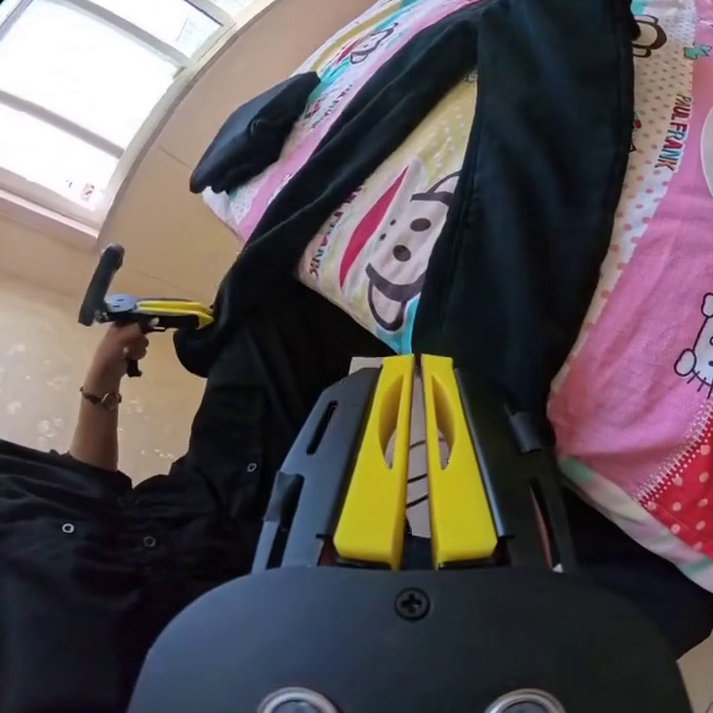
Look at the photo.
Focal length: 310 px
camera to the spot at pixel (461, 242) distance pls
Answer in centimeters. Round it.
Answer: The depth is 28 cm.
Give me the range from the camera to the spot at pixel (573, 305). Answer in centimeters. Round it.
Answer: The spot at pixel (573, 305) sits about 21 cm away.
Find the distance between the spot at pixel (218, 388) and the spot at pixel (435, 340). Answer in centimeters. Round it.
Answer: It comes to 37 cm.
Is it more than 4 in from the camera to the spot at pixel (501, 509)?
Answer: No.
